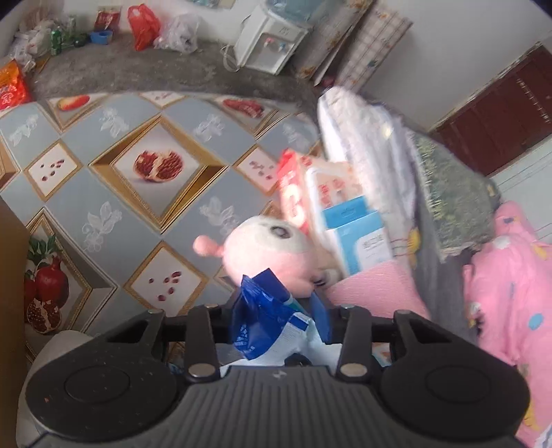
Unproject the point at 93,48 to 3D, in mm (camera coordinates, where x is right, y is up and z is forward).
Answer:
(-963, 951, 819)

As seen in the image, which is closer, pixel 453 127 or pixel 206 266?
pixel 206 266

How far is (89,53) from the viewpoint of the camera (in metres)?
0.803

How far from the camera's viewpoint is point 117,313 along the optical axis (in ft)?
0.687

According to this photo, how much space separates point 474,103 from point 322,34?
5.303ft

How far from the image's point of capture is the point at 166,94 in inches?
13.22

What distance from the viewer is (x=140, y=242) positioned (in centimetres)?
25.0

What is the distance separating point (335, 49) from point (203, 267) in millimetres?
1537

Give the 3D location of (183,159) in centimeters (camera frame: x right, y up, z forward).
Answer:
(-12.3, 9.3, 31.1)

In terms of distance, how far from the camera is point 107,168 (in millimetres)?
256

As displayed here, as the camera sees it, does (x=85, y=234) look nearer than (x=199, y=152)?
Yes

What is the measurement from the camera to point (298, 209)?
0.311 m

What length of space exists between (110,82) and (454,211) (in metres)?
1.318

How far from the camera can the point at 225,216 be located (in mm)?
311

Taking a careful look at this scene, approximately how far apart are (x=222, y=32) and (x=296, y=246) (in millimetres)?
1524

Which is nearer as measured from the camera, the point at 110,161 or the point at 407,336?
the point at 407,336

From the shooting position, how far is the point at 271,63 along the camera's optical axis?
123.6 cm

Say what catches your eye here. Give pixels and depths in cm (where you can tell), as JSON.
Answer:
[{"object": "crinkled blue-and-white plastic packet", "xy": [262, 327], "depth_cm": 13.2}, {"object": "pink plush toy", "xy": [272, 248], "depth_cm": 23.9}, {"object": "blue-and-white box", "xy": [358, 237], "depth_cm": 28.5}, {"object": "pomegranate-print cloth", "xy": [137, 172], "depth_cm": 27.4}, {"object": "pink printed blanket", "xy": [510, 275]}, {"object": "water dispenser", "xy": [272, 37]}]
